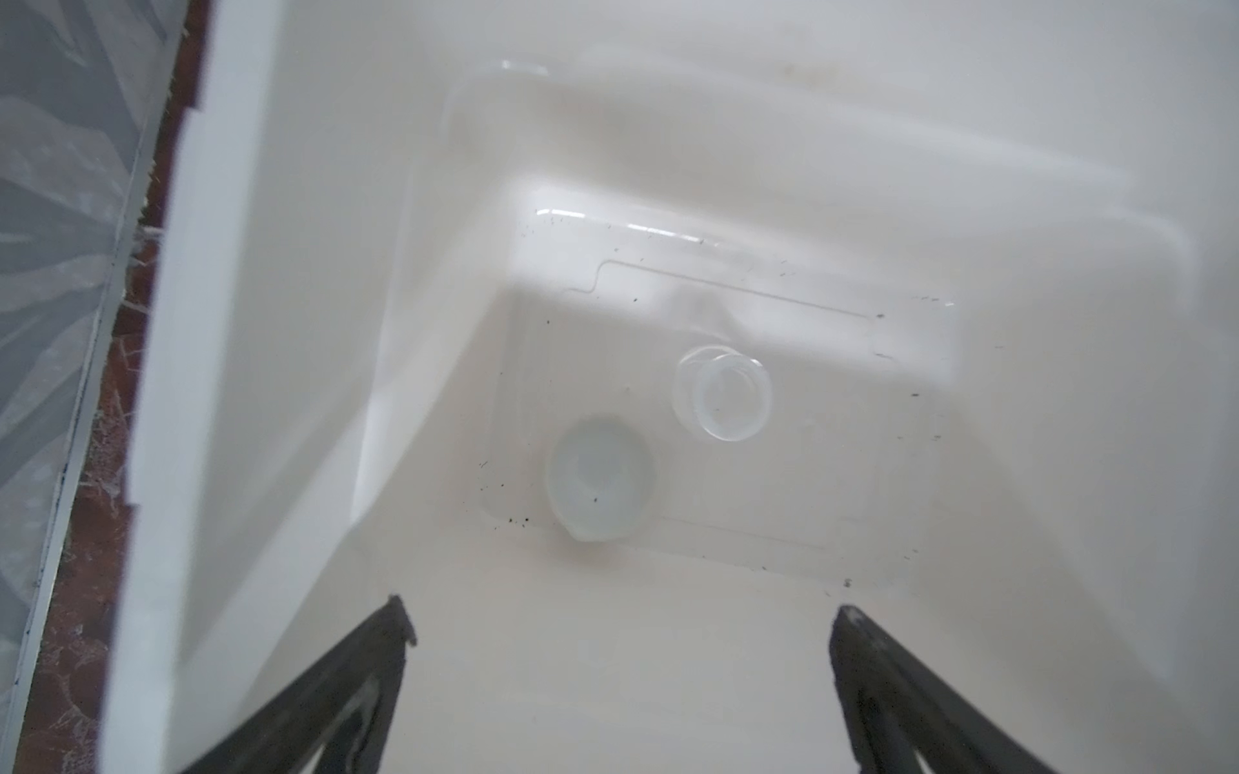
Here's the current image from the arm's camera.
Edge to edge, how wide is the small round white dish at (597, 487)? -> It's about 7 cm across.
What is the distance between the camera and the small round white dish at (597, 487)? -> Maybe 26 cm.
